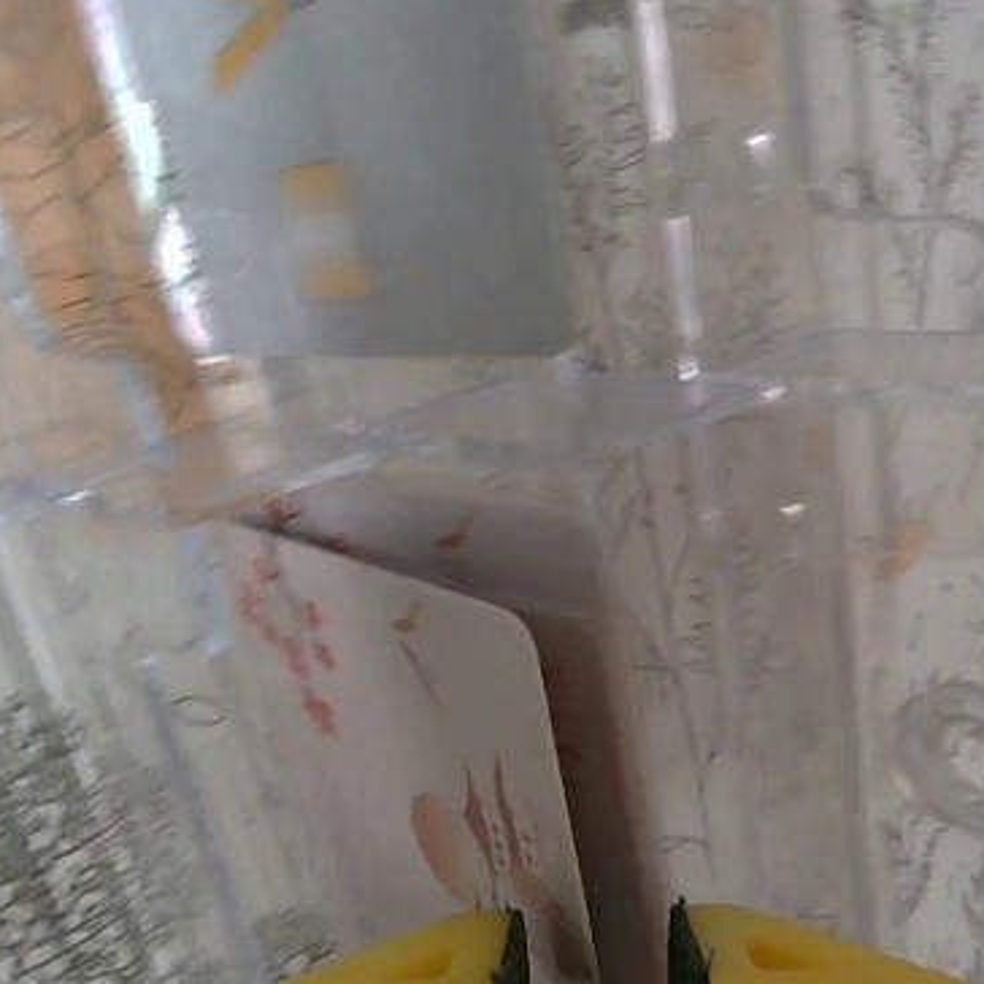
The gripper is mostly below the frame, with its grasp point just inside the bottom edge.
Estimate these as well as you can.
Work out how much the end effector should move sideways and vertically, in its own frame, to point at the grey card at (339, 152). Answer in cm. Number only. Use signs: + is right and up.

[-3.4, 6.1]

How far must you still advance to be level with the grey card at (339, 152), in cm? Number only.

7.9

